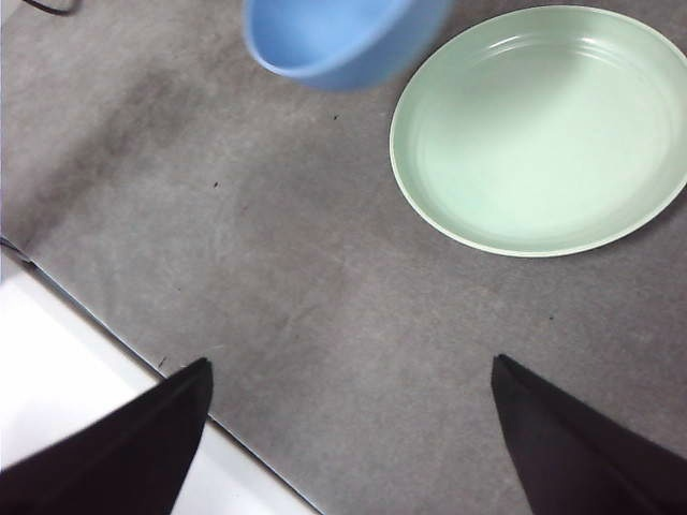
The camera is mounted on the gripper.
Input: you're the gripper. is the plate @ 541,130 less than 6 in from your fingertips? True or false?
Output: False
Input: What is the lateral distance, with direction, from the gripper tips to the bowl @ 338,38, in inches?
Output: left 0.4
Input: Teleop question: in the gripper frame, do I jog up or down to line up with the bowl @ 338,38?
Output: up
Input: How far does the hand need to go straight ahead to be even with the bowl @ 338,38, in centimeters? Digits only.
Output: 30.2
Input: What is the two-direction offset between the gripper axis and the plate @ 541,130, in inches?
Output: right 5.4, up 1.2
